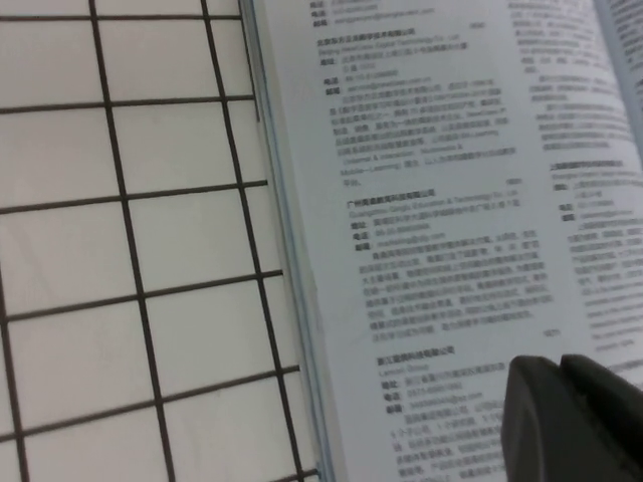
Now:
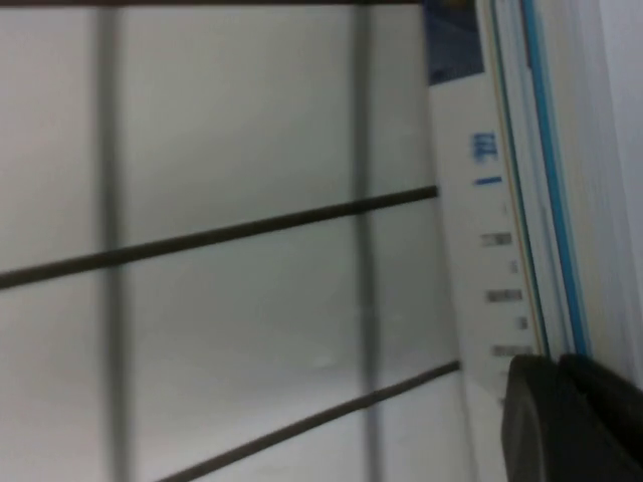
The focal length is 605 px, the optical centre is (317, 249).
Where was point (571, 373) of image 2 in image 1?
on the gripper
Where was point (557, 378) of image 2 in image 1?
on the gripper
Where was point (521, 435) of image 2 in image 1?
on the gripper
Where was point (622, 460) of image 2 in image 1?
on the gripper
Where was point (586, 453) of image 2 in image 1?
on the gripper
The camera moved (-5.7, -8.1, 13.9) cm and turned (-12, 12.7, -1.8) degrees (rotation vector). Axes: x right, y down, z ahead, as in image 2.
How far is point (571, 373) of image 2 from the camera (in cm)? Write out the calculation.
Match in image 1: it moves with the camera, so can't triangulate
Estimated depth ≈ 10.2 cm
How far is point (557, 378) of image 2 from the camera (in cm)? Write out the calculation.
Match in image 1: it moves with the camera, so can't triangulate
Estimated depth ≈ 10.0 cm
